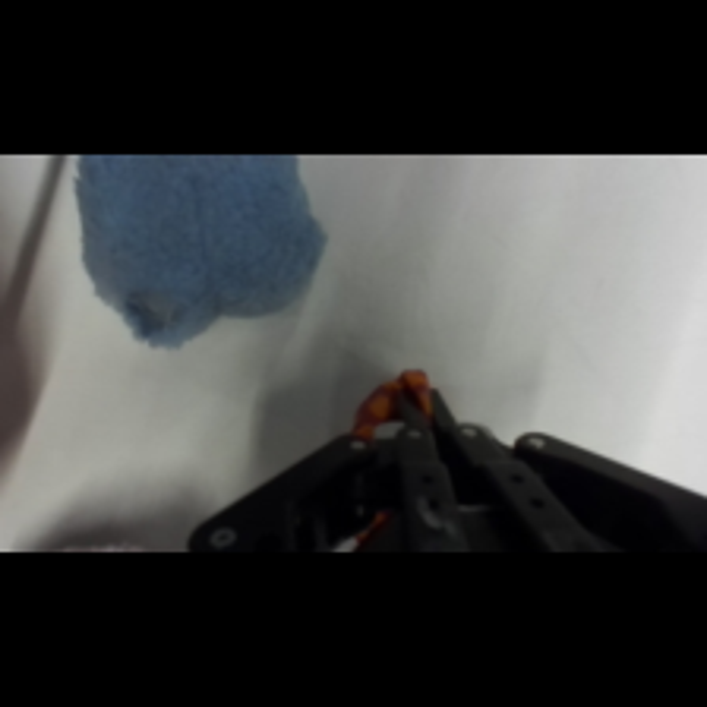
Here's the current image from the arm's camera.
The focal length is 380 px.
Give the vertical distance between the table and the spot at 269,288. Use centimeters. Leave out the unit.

4.8

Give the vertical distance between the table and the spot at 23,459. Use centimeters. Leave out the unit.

0.0

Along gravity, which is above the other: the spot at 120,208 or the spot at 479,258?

spot at 120,208

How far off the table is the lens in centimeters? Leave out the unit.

16.5

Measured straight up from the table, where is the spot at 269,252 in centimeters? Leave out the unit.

5.1

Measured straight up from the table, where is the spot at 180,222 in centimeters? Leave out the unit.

5.4

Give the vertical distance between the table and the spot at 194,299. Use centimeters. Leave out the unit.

5.2

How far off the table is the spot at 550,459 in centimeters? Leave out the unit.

7.6

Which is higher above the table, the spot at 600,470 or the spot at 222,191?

spot at 600,470

